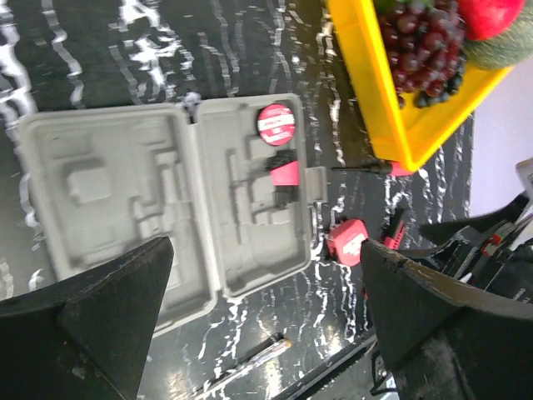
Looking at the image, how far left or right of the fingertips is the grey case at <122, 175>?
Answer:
For the grey case at <122, 175>: 4.8 inches to the left.
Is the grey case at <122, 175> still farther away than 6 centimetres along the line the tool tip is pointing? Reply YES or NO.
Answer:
YES
